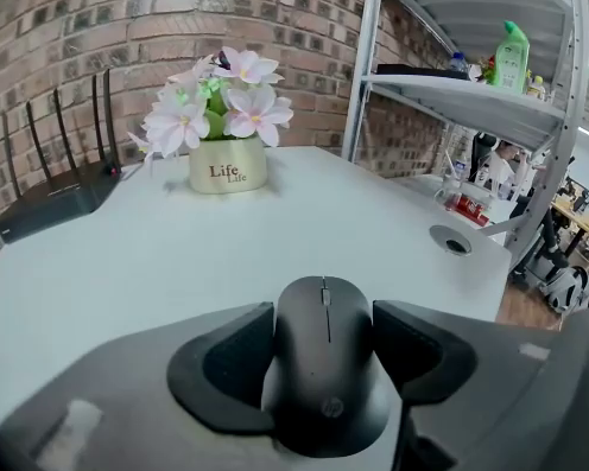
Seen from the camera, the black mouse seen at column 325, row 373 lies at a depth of 74 millimeters.
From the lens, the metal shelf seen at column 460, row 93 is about 215 millimeters away.
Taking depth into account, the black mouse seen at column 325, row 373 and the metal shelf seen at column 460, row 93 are 522 millimeters apart.
